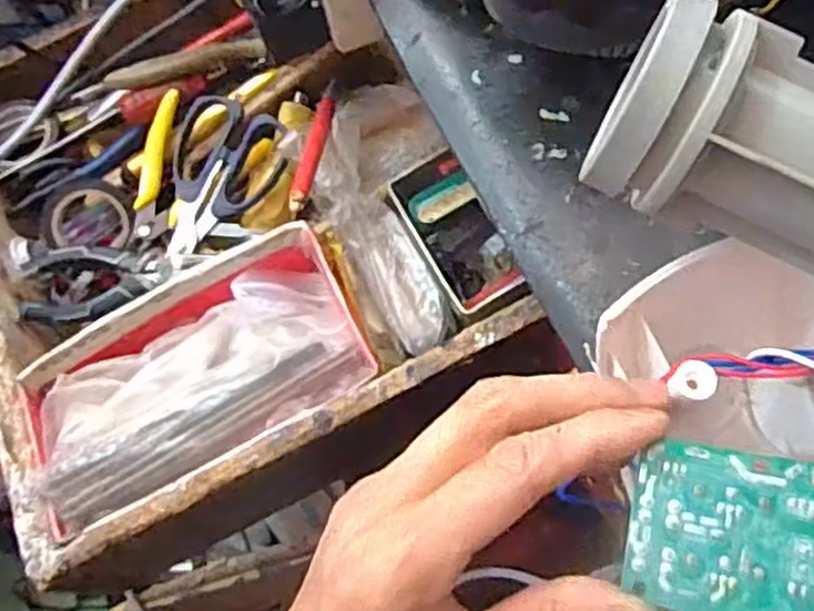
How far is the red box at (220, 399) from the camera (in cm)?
50.2
